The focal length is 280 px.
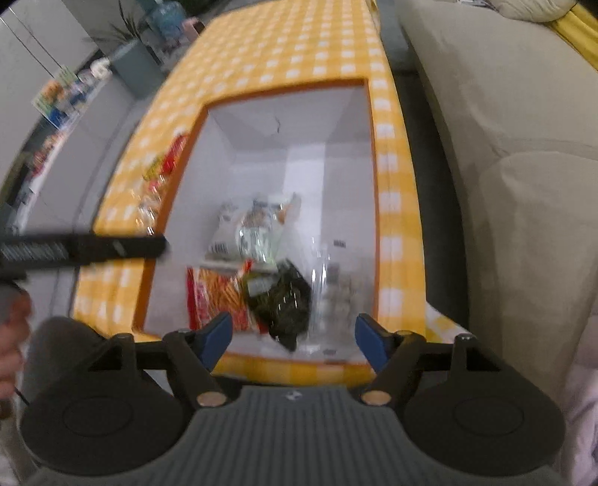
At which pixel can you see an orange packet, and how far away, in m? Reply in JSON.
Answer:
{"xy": [220, 295], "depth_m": 0.296}

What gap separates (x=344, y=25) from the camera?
0.528m

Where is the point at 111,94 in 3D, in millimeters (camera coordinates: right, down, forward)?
(-1190, -1012, 1298)

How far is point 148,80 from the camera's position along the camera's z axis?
54.97 inches

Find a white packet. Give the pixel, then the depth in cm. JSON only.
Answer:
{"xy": [239, 228], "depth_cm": 31.3}

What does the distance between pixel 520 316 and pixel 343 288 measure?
26.2 cm

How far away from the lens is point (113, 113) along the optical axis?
1358 millimetres

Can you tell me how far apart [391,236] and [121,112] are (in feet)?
6.268

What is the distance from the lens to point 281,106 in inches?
12.78

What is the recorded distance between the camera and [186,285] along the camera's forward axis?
299mm

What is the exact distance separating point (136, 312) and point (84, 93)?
182.7cm

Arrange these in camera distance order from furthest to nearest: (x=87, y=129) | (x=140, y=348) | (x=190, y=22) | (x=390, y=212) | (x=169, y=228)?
(x=190, y=22)
(x=87, y=129)
(x=390, y=212)
(x=169, y=228)
(x=140, y=348)

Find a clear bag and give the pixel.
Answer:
[333,291]

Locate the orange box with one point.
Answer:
[376,194]

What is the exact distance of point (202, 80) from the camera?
566 millimetres

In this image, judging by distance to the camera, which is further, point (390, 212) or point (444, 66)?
point (444, 66)

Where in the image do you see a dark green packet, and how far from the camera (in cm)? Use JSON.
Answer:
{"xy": [284, 299], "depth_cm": 28.4}

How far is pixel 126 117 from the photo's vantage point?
145.6 centimetres

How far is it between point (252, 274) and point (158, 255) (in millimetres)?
150

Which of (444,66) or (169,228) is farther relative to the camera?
(444,66)

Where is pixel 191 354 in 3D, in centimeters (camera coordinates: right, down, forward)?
(-3.2, 3.1, 7.6)

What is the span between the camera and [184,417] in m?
0.048
